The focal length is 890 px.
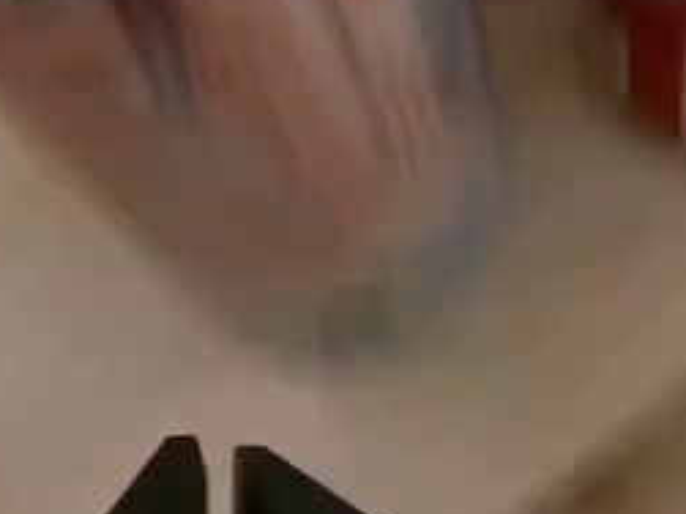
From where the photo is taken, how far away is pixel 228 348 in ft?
0.569

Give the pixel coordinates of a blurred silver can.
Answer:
[165, 53]

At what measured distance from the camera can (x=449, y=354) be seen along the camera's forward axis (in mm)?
163

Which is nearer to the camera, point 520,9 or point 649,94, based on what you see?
point 649,94

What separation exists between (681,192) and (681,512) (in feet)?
0.196

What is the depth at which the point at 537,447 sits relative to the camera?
6.06 inches

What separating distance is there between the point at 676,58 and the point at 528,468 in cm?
6.9

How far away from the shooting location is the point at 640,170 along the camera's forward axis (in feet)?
0.556

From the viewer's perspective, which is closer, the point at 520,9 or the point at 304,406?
the point at 304,406

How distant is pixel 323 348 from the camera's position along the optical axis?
6.57 inches

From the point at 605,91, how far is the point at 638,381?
55 millimetres

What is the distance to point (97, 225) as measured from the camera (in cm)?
19.4

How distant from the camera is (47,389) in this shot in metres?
0.179

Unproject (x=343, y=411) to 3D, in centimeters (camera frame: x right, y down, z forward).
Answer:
(0.0, 2.8, 16.3)

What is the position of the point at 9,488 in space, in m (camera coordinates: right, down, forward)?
(-0.069, 0.048, 0.172)

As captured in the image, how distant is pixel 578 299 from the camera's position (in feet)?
0.533

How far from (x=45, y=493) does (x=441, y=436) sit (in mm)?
79
